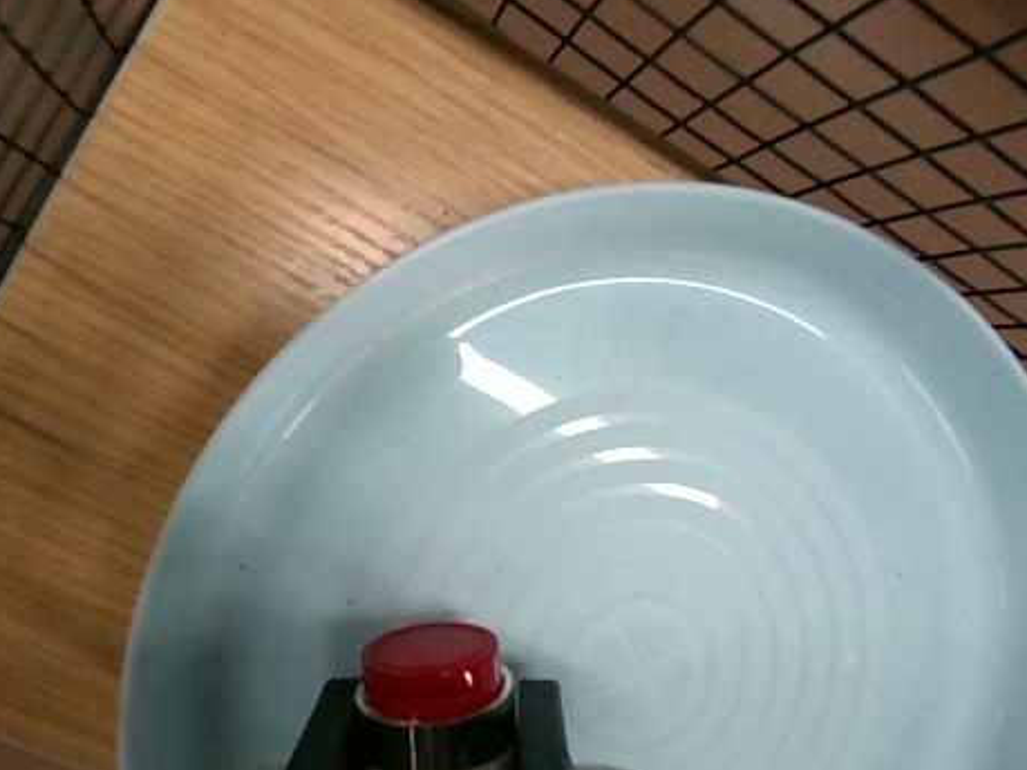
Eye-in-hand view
Operator: Check whether the width of the button is under 1.3 centimeters.
Robot: No.
Operator: Say the depth of the button. No need to be exact.
Robot: 14 centimeters.
Operator: Let me know the depth of the plate. No need to be exact.
Robot: 17 centimeters.
Operator: The plate located at x=714, y=529 from the button located at x=430, y=706, distance? No need to be exact.
Robot: 7 centimeters.
